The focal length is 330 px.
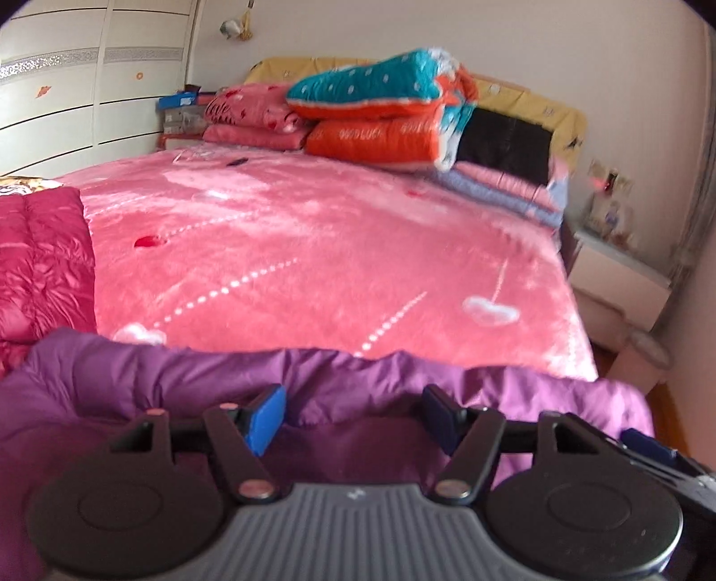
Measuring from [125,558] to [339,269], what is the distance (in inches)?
17.13

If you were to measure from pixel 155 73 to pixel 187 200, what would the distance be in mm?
2023

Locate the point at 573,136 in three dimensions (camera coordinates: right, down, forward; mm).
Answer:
(930, -762, 1035)

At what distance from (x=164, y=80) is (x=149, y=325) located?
8.025 feet

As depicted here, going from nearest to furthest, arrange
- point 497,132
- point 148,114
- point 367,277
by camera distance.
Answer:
point 367,277 → point 497,132 → point 148,114

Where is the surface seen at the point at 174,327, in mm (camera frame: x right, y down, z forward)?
(-169, 11, 284)

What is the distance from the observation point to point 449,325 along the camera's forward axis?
39.2 centimetres

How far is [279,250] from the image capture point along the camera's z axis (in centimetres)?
47.0

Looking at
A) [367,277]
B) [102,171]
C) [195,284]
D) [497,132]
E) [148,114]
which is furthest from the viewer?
[148,114]

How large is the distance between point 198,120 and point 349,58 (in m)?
1.00

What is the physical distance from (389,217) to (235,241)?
0.36 m

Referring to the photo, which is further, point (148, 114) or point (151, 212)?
point (148, 114)

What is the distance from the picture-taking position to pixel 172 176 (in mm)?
747

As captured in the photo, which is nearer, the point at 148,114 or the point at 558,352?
the point at 558,352

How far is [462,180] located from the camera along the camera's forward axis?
3.437 ft

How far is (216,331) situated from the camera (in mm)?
292

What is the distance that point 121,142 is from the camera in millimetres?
1604

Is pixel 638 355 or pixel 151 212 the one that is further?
pixel 638 355

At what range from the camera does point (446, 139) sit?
0.98 m

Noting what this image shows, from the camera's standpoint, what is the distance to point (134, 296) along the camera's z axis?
0.31 m

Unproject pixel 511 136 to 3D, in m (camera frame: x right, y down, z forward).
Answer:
(0.562, -0.641, 0.970)

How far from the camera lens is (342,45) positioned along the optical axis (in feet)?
4.38

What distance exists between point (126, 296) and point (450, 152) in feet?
3.45
